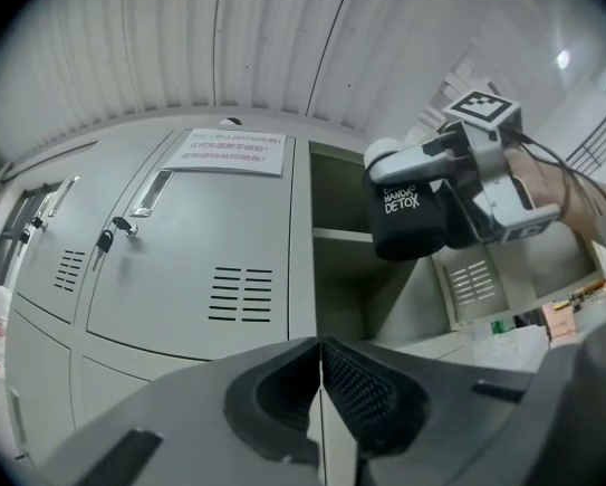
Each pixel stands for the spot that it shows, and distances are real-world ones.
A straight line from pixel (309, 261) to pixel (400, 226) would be 4 in long.
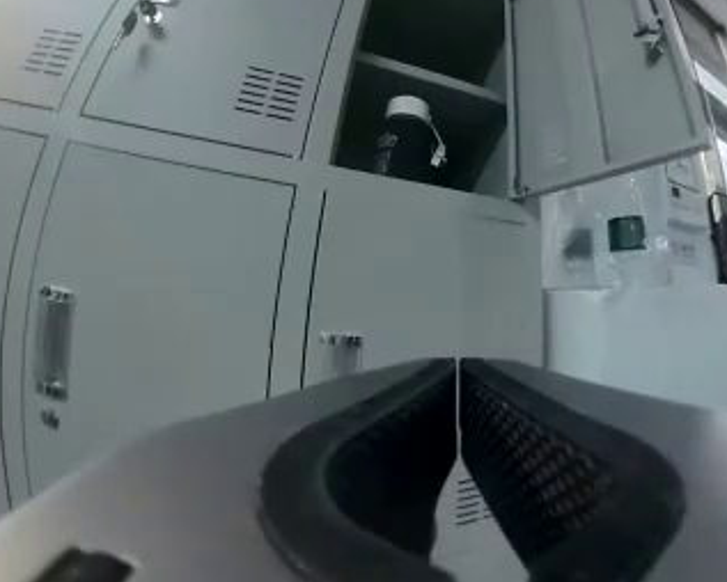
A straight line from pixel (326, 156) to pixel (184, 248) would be 7 in long.
